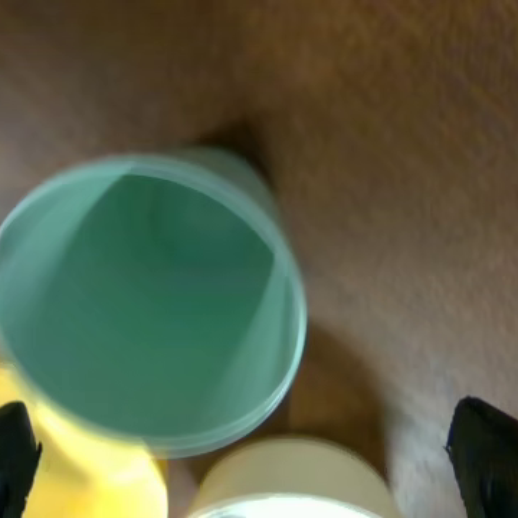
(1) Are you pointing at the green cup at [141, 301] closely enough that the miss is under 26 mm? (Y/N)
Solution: N
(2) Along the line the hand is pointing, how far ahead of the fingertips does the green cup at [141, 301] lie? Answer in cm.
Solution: That'd be 6.9 cm.
